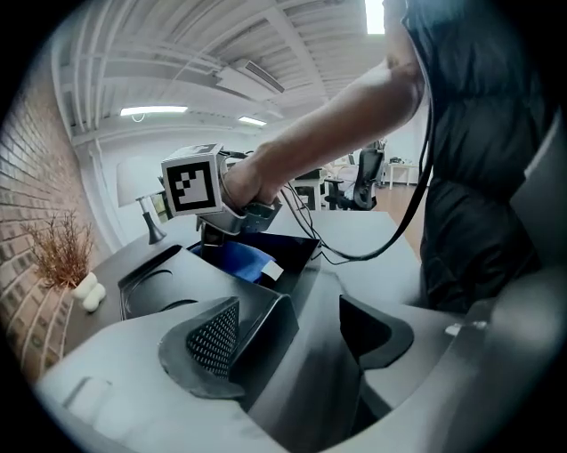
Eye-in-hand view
Point [187, 139] is at a depth of 2.79 m.
From where the picture was taken, point [179, 144] is about 2.67 m away.
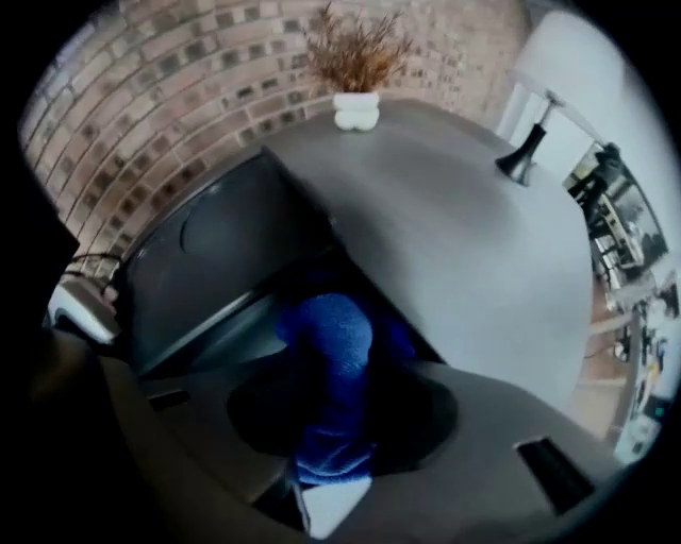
Point [436, 170] is at a depth of 0.23 m.
From where the picture was taken, point [308, 152] is about 0.27 m away.
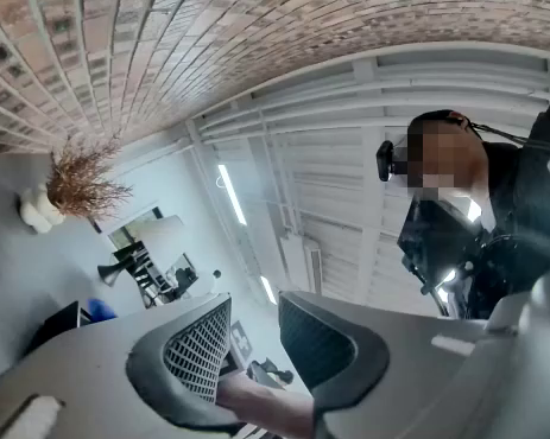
Point [208, 224] is at a depth of 4.13 m.
From where the picture was taken, point [214, 119] is about 2.53 m away.
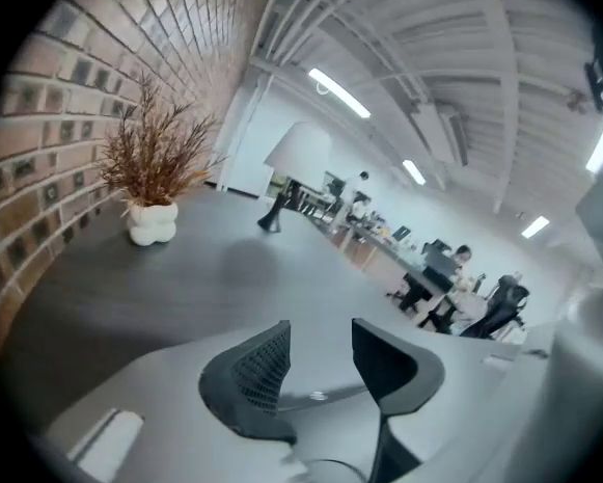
Point [211, 275] is at a depth of 0.27 m.
From where the picture was taken, point [288, 142] is about 0.42 m away.
